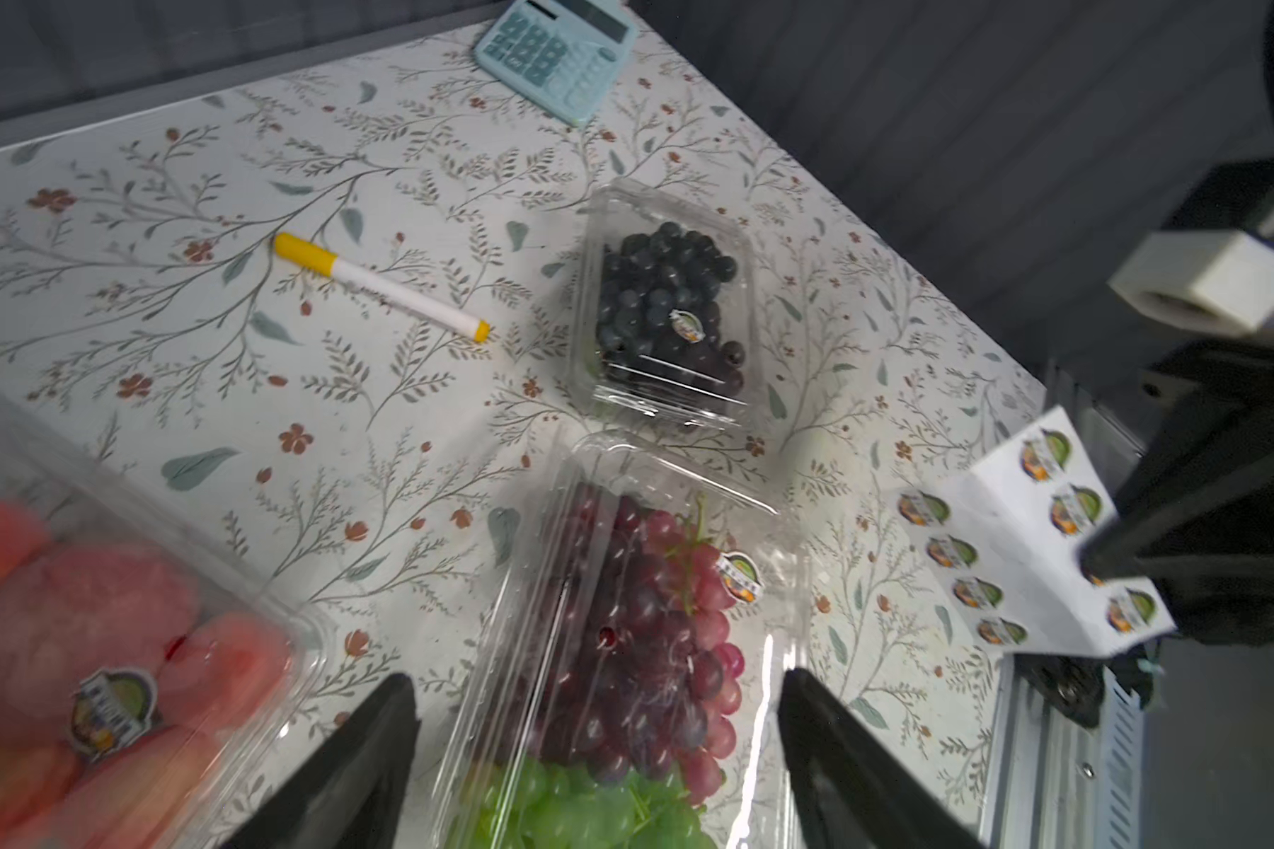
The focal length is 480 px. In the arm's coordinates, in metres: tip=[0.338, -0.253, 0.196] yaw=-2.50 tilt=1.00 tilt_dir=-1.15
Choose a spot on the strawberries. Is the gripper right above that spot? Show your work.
Strawberries: pixel (61, 611)
Going straight down, the gripper lands at: (492, 695)
Gap right in the picture ≈ -0.155 m
Gap up in the picture ≈ 0.025 m
Picture right, in the arm's axes = (cos(yaw), sin(yaw)) = (cos(-2.50), sin(-2.50)) = (-0.801, -0.598)
Picture up, in the arm's axes = (-sin(yaw), cos(yaw)) = (0.598, -0.801)
Move = gap right * picture right + gap up * picture up = -0.155 * (-0.801, -0.598) + 0.025 * (0.598, -0.801) = (0.139, 0.073) m
Target = tip + move = (0.338, -0.253) + (0.139, 0.073) = (0.477, -0.180) m
Length of the move = sqrt(0.139^2 + 0.073^2) = 0.157 m
Lined up (within 0.02 m)? 0.157 >= 0.02, so no
